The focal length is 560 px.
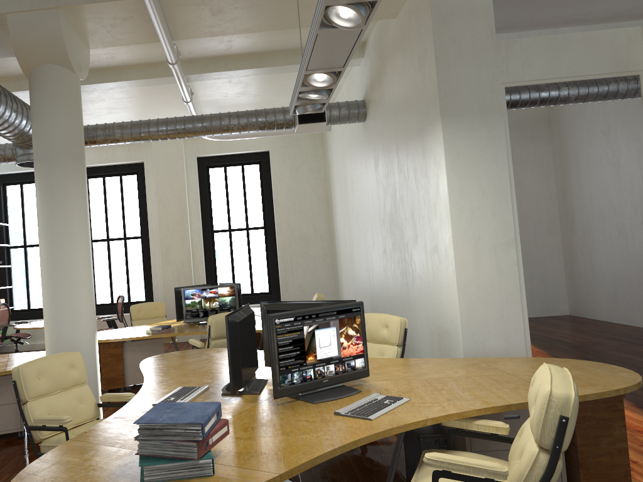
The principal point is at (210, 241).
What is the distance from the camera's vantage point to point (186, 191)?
1184cm

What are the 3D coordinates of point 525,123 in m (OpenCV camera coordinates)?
(6.59, -2.46, 11.65)

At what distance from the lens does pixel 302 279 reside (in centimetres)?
1186

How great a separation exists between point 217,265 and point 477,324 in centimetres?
1469

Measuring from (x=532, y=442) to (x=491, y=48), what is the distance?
149 inches

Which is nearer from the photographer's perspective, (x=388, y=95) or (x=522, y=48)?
(x=522, y=48)

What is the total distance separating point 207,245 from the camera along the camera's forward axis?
40.0ft

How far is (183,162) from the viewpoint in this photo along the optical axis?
1187 centimetres

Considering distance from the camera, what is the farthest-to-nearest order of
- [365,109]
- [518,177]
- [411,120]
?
[518,177]
[365,109]
[411,120]

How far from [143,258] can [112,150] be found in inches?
97.9

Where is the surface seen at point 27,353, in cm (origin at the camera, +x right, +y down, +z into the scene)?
(-212, 130, 646)

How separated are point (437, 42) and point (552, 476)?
3912 millimetres

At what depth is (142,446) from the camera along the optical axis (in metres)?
2.42

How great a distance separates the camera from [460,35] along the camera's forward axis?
4987 millimetres

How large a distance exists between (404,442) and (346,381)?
86 centimetres

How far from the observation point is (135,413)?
135 inches

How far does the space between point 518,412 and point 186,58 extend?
235 inches

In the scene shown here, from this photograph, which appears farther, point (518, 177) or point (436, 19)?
point (518, 177)

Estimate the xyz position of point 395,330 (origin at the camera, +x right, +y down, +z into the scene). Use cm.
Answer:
(169, 82, 508)

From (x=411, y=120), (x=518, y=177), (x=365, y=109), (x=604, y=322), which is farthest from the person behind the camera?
(x=518, y=177)

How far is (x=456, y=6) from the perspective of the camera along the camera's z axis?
500cm

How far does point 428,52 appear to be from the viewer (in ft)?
16.9

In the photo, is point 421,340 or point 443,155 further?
point 421,340
